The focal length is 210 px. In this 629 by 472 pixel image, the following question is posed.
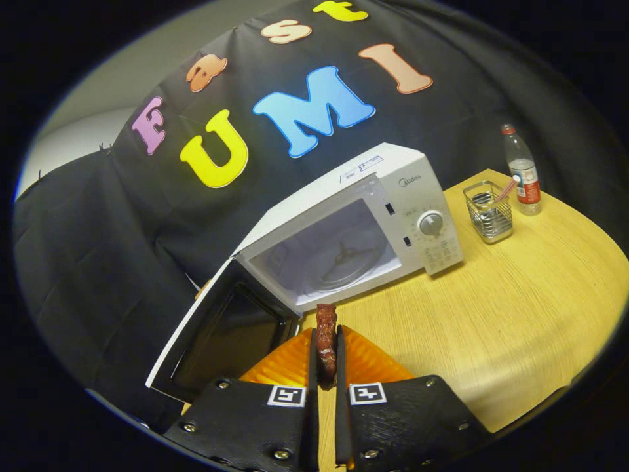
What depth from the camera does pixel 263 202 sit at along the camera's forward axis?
814 millimetres

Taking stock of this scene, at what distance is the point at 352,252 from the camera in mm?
529

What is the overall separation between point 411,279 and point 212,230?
0.827 meters

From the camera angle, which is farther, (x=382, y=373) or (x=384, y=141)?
(x=384, y=141)

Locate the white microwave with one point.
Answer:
(360,216)

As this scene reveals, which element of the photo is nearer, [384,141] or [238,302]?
[238,302]

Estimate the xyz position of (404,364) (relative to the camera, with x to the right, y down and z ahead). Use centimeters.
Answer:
(12.8, 21.4, 23.7)

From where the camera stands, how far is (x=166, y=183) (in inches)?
31.95

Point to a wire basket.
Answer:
(489, 213)

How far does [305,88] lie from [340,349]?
2.705ft

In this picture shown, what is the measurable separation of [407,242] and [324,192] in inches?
6.83

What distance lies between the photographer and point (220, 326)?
29.2 cm

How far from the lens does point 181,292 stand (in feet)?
2.964

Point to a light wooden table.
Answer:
[511,314]

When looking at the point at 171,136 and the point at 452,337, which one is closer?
the point at 452,337

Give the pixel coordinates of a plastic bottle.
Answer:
[523, 172]

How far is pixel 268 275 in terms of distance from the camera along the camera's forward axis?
0.452 m

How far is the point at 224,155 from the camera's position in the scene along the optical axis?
744mm

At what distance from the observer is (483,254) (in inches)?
12.28

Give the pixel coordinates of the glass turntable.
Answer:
[337,262]

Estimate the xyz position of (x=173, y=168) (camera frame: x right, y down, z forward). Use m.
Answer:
(-0.649, -0.357, 0.781)

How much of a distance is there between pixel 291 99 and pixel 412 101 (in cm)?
41.9
